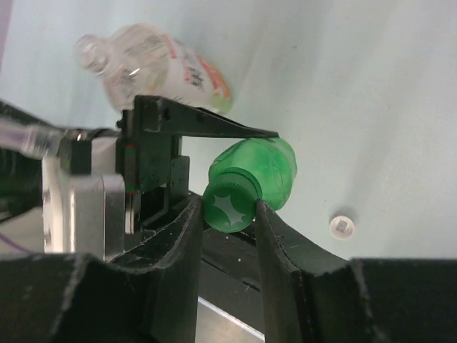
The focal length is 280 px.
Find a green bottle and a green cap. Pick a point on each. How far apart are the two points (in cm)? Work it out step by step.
Green bottle: pixel (255, 169), depth ≈ 17.8 cm
Green cap: pixel (230, 196), depth ≈ 14.7 cm
Difference across the image ≈ 2.1 cm
Depth difference = 17.8 - 14.7 = 3.1 cm
Total distance = √(difference across the image² + depth difference²) = √(2.1² + 3.1²) = 3.7 cm
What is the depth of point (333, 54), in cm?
36.1
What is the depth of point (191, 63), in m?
0.292
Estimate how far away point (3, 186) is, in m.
0.167
